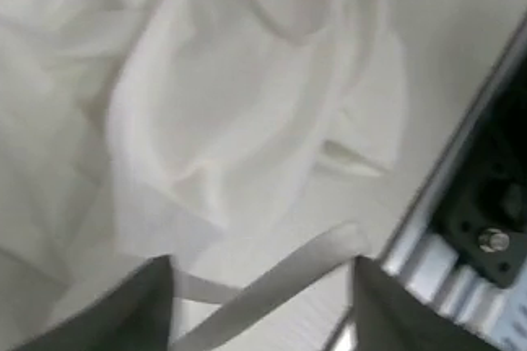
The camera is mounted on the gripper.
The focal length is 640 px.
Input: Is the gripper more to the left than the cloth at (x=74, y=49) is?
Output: No
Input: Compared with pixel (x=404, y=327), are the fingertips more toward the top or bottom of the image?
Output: Top
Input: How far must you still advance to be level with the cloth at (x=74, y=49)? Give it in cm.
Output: 11.6
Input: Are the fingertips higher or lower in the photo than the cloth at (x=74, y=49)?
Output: Lower
